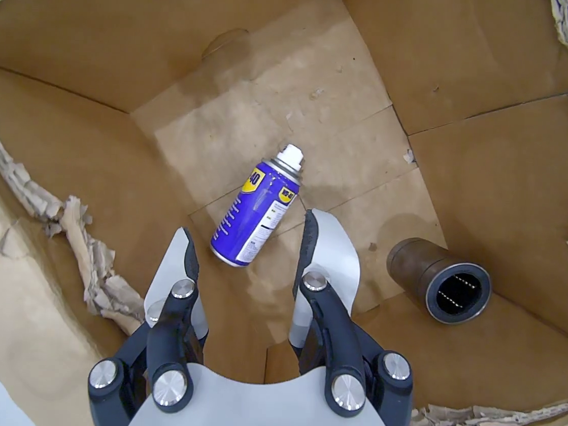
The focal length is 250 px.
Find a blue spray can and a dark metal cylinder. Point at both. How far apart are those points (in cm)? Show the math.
Blue spray can: at (259, 207), depth: about 20.2 cm
Dark metal cylinder: at (437, 277), depth: about 17.4 cm
Gap in the image plane: about 14.3 cm
Depth gap = 20.2 - 17.4 = 2.8 cm
Total distance = sqrt(gap in the image plane^2 + depth gap^2) = sqrt(14.3^2 + 2.8^2) = 14.6 cm
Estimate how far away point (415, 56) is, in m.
0.158
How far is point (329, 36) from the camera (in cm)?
20.7
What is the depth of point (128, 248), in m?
0.157
